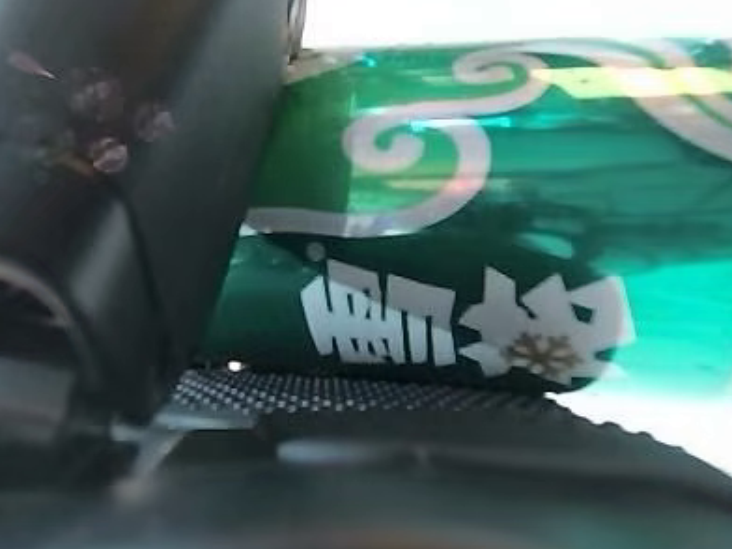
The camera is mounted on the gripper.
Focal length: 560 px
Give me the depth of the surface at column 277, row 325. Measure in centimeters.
8.2
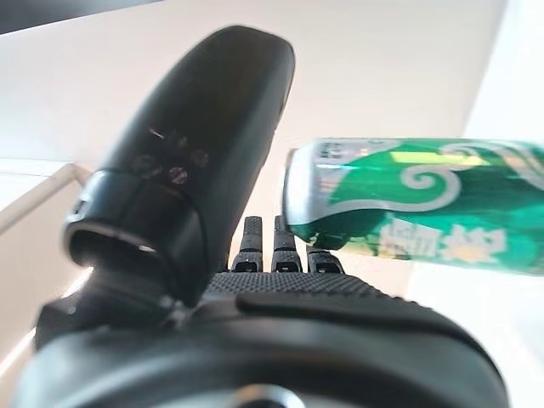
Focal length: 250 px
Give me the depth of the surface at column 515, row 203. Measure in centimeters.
9.6
